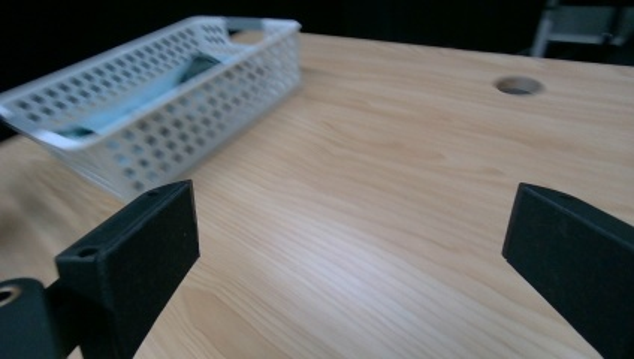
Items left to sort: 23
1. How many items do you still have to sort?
23 items
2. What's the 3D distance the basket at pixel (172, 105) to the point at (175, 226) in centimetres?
24.7 cm
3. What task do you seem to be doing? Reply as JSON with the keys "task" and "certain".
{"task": "possibly moving items into or out of a basket", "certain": false}
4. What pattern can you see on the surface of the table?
The tabletop has a light wood-grain pattern.
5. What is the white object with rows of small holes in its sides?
It is a plastic basket.
